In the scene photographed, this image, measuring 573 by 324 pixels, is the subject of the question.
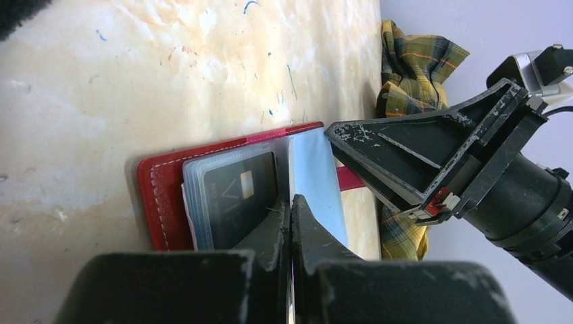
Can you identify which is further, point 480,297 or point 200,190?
point 200,190

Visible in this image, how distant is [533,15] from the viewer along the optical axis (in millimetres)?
483

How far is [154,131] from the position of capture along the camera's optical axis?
0.333 ft

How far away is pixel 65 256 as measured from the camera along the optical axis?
0.247 ft

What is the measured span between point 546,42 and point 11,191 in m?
0.67

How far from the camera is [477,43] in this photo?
1.714 feet

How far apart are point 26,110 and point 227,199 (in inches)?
2.69

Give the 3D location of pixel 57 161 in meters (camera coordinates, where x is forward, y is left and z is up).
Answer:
(0.075, 0.061, 0.000)

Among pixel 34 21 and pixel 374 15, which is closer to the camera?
pixel 34 21

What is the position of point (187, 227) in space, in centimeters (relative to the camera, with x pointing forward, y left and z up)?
(10.6, 3.8, -2.4)

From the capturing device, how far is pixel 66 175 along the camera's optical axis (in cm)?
7.7

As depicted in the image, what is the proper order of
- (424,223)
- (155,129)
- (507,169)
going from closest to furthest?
1. (155,129)
2. (507,169)
3. (424,223)

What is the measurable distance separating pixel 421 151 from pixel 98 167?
180 mm

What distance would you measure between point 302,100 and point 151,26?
0.397 feet

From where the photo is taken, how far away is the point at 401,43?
1.655ft

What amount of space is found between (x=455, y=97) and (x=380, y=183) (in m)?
0.42

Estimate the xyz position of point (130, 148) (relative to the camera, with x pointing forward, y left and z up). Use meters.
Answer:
(0.093, 0.052, 0.004)

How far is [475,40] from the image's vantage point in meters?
0.52

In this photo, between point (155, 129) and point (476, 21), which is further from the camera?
point (476, 21)

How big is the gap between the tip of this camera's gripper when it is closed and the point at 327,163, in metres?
0.07

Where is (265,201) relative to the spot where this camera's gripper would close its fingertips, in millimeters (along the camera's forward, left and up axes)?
(-6, 12, 0)

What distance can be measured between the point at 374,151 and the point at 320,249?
134 mm

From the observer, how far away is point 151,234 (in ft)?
0.31

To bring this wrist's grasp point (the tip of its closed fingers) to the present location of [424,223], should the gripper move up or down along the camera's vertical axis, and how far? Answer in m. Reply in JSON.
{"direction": "down", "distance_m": 0.024}

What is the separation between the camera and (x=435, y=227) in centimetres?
55.4

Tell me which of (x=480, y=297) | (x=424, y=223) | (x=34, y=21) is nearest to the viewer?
(x=480, y=297)

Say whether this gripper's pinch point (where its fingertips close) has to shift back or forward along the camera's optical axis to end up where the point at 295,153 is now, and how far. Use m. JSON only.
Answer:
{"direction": "forward", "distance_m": 0.026}
